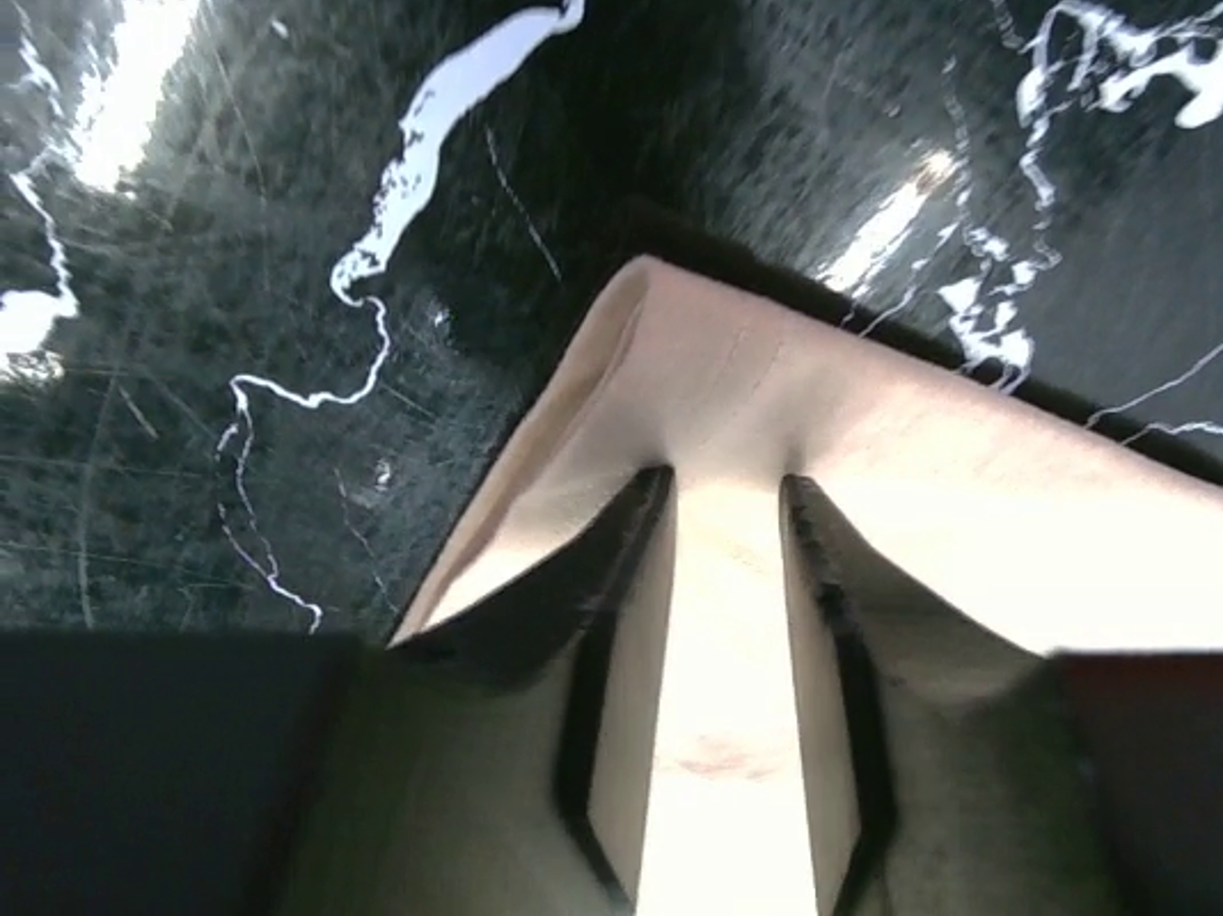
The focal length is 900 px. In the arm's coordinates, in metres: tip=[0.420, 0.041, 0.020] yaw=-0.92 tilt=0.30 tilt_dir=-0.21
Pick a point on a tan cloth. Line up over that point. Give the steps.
Tan cloth: pixel (1070, 543)
Where the gripper would land: (718, 469)
Offset right in the image ≈ 0.077 m
Offset up in the image ≈ -0.037 m
Image right, in the arm's axes = (cos(yaw), sin(yaw)) = (cos(-0.92), sin(-0.92)) = (0.606, -0.796)
Image up, in the arm's axes = (-sin(yaw), cos(yaw)) = (0.796, 0.606)
Move = offset right × image right + offset up × image up = 0.077 × (0.606, -0.796) + (-0.037) × (0.796, 0.606) = (0.017, -0.084) m
Target = tip + move = (0.420, 0.041) + (0.017, -0.084) = (0.437, -0.043) m
Distance to move = √(0.017² + (-0.084)²) = 0.086 m
Lined up already (within 0.02 m)? 0.086 ≥ 0.02, so no
